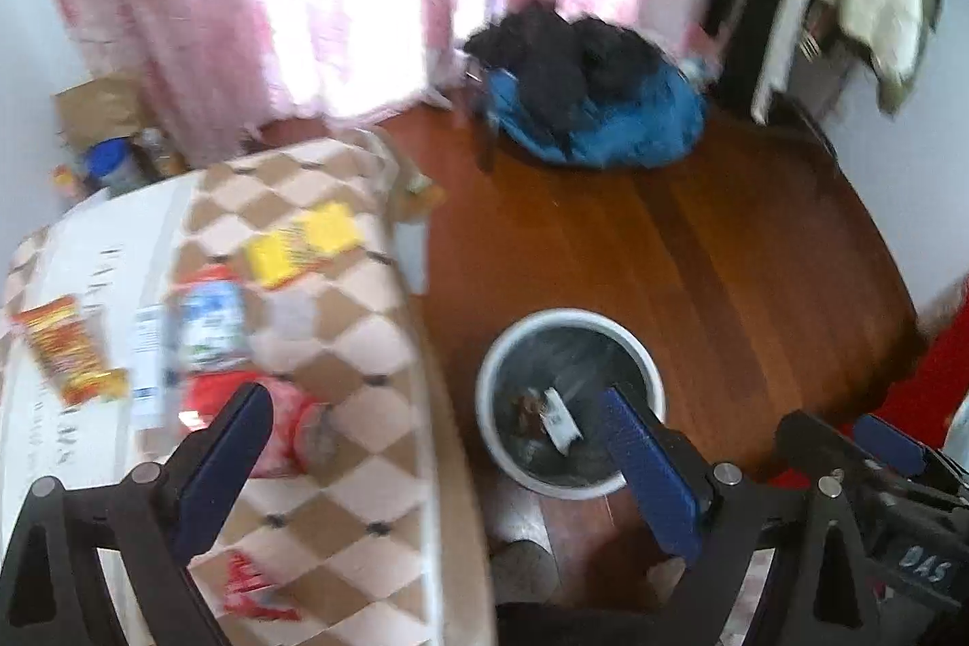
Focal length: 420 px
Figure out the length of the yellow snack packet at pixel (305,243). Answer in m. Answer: 0.118 m.
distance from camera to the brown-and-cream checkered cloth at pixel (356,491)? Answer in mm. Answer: 281 mm.
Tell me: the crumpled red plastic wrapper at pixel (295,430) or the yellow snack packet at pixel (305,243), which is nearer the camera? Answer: The crumpled red plastic wrapper.
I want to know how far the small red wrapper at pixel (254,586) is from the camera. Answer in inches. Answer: 9.2 in.
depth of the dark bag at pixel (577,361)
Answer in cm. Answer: 62.0 cm.
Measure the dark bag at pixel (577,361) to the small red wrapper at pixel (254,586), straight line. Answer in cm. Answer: 54.4 cm.
